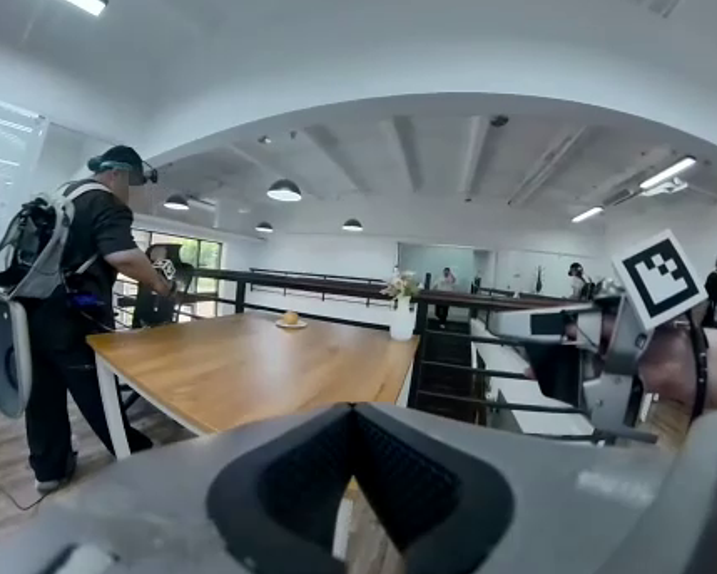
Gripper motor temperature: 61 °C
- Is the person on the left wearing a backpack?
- Yes, the person on the left has a backpack on.
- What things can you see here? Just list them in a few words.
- Table, vase of flowers, plate, railing, lamps, people, gripper
- If I'm looking through this camera, how far away is the food located at 289,320 (metres)? Round it.
- It's 1.2 metres away.
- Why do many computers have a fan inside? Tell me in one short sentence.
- The fan moves air through the computer to keep its parts from overheating.
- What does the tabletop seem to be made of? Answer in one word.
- Wood
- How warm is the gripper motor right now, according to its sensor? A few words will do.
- 61 °C
